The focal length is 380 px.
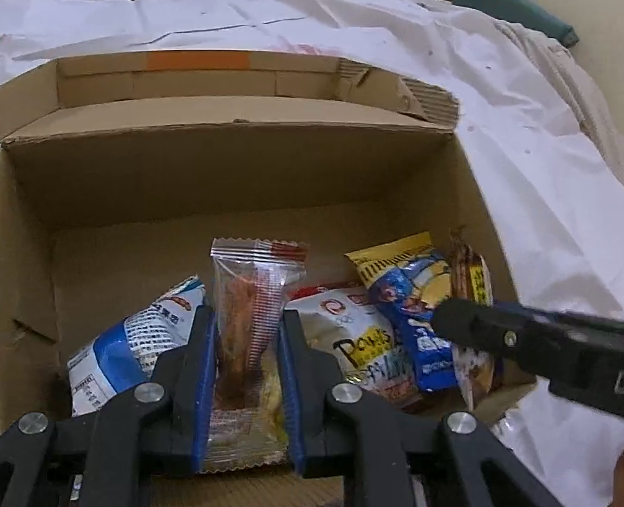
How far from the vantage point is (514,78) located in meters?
0.62

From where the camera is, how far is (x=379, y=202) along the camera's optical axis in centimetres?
32.5

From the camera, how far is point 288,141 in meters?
0.21

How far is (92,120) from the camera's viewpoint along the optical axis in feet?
0.56

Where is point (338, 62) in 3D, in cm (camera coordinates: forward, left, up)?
(36.4, -3.5, 19.8)

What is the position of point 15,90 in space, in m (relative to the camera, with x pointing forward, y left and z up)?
(0.154, 0.166, 0.093)

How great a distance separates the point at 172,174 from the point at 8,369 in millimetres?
138

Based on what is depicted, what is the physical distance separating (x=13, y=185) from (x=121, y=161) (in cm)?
5.9

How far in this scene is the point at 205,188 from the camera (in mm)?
230

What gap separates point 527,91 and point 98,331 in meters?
0.78

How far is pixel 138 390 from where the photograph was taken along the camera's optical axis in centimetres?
7.5

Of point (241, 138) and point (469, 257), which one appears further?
point (469, 257)

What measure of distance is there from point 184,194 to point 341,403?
18.6 cm

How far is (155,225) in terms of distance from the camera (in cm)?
24.7

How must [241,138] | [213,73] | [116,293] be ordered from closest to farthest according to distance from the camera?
[241,138] → [116,293] → [213,73]

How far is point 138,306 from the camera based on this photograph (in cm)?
22.4

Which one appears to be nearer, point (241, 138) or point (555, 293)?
point (241, 138)

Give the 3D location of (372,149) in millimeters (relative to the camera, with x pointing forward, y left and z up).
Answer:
(239, -41, 66)

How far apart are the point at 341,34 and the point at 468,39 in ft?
0.97

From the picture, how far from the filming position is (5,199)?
133 mm

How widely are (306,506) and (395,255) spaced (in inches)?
6.68

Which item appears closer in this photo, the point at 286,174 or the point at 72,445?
the point at 72,445

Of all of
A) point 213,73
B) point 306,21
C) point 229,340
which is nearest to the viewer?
point 229,340
